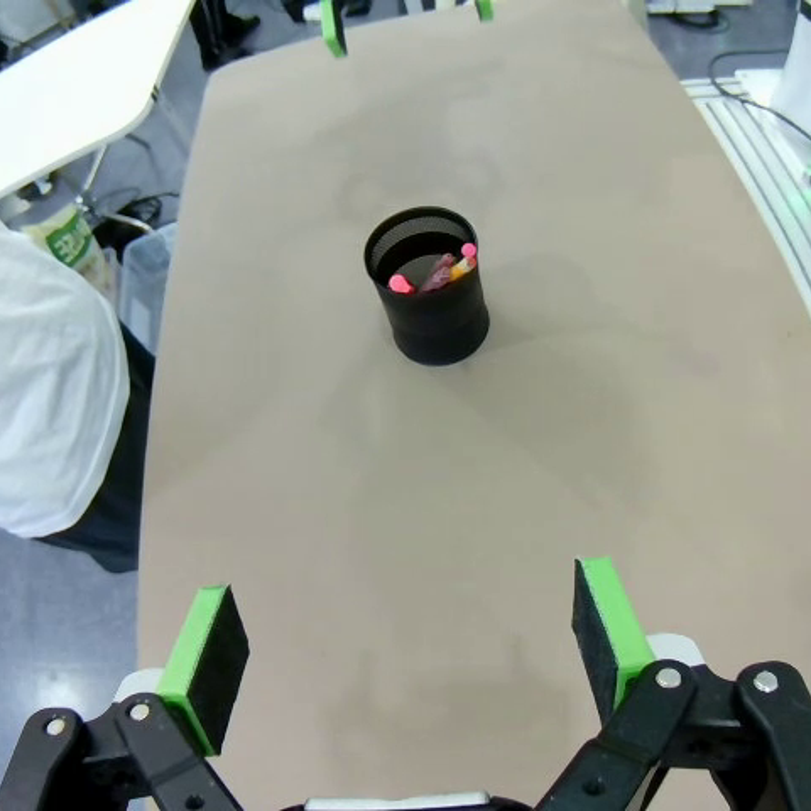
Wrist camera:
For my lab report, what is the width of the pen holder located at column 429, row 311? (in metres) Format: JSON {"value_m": 0.068}
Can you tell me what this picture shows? A black mesh cup holding a few colourful items stands on a beige table, with green-and-black gripper jaws in the foreground and a person in a white top at the left.
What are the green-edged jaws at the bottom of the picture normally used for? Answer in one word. Gripping
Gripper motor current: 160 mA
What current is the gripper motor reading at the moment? 160 mA
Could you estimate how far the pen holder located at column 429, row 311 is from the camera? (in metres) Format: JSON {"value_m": 0.427}
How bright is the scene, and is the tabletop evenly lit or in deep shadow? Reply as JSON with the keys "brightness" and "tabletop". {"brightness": "bright", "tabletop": "evenly lit"}
